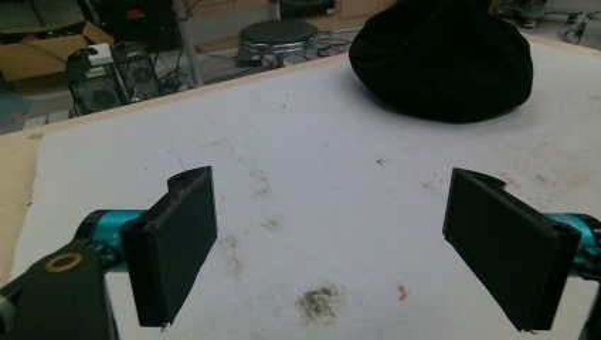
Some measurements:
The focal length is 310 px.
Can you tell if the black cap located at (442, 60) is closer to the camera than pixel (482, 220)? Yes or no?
No
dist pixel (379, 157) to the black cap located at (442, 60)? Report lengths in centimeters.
14.7 centimetres
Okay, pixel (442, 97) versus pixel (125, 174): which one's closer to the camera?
Pixel (125, 174)
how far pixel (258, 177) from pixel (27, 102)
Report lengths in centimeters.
221.3 centimetres
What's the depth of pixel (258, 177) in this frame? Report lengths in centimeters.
29.5 centimetres
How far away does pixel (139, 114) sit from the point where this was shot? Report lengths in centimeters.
40.0 centimetres
